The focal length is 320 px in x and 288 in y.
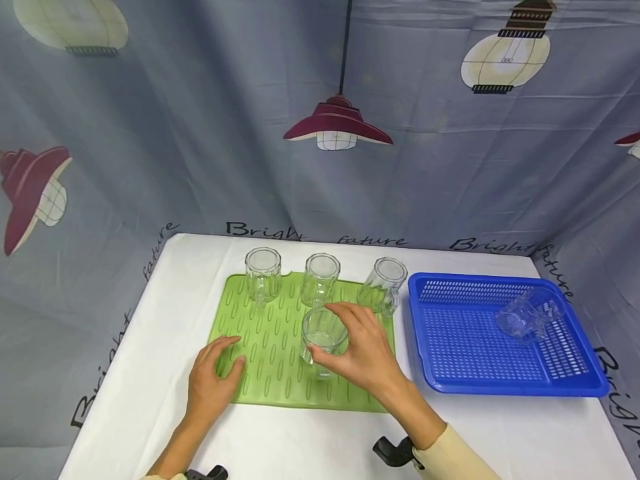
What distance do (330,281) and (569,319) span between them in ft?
1.66

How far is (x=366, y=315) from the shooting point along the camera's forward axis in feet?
1.61

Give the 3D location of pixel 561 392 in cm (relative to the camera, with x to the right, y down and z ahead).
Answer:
(44.1, 30.8, 56.5)

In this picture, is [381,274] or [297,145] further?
[381,274]

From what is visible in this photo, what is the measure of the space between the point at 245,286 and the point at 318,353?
1.117ft

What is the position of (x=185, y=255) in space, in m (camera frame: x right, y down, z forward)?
(-0.339, 0.044, 0.807)

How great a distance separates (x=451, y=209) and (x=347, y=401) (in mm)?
507

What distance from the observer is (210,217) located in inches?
31.25

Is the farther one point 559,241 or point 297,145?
point 559,241

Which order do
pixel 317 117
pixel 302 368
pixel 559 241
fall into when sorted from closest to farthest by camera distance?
1. pixel 317 117
2. pixel 302 368
3. pixel 559 241

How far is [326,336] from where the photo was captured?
65.1 centimetres

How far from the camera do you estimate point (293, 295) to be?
0.76 m

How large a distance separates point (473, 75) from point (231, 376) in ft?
2.22

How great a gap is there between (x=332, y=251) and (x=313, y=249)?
0.06 metres

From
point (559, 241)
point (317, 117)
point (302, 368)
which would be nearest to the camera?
point (317, 117)

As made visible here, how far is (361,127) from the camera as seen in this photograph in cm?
55.8

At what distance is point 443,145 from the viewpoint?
57.1 centimetres

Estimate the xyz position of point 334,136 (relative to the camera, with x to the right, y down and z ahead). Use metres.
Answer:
(0.027, -0.215, 0.592)

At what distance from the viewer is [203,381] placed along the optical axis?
0.54m

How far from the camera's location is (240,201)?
736 millimetres

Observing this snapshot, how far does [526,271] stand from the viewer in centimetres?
88.6

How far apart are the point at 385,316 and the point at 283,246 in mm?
330

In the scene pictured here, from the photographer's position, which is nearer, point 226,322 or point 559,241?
point 226,322
